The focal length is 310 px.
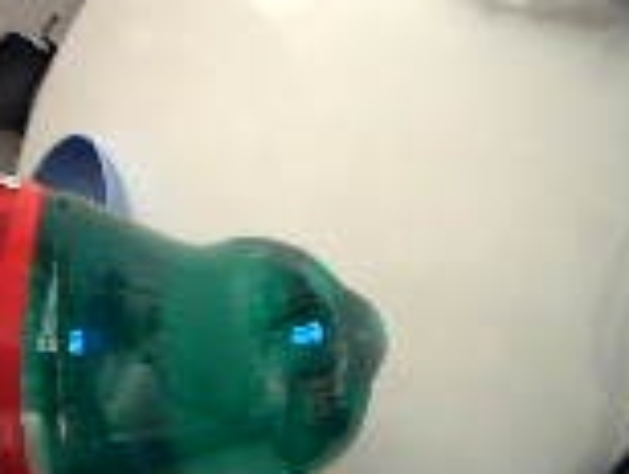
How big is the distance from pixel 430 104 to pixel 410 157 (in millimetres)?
33

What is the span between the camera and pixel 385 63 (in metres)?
0.162

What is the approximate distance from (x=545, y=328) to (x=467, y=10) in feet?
0.591

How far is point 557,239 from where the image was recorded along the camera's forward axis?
4.83 inches

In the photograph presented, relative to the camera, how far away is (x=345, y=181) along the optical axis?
0.165 m

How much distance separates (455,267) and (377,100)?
99 millimetres

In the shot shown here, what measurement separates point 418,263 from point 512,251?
4.4cm

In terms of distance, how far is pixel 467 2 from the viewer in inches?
5.64

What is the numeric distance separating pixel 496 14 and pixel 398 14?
6.4cm

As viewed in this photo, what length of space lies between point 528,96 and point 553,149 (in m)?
0.031

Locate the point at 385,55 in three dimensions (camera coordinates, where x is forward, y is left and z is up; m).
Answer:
(0.163, -0.046, 0.107)

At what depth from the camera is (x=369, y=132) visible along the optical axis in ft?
0.531

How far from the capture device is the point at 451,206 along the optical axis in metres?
0.143

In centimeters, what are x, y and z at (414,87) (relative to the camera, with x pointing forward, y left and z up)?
(15.5, -5.8, 8.1)

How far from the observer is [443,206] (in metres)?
0.144

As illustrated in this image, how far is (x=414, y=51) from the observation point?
157mm

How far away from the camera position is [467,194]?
0.462ft

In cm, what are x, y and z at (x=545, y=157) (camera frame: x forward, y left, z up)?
(12.8, -11.4, 3.1)
